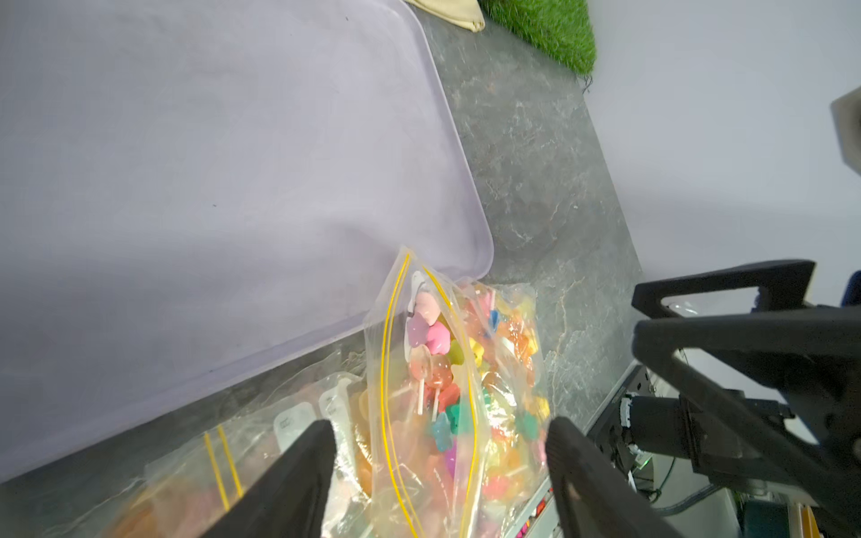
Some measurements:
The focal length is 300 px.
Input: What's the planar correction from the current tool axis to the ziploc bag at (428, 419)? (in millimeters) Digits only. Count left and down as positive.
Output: [3, 78]
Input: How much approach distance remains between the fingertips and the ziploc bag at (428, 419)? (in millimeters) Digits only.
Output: 66
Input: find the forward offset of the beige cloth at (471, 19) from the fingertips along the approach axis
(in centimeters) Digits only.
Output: 39.7
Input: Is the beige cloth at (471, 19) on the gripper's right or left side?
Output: right
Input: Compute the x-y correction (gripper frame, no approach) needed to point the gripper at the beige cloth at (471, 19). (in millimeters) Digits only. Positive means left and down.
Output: [-47, -173]
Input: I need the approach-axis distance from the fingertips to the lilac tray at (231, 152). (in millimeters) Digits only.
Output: 128
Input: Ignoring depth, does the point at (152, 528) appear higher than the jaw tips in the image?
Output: No.
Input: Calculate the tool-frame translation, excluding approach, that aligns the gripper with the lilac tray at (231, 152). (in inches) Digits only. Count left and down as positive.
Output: [4.8, -2.5]
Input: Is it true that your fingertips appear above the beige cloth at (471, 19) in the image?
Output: No.
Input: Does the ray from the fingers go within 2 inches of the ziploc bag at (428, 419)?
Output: No.
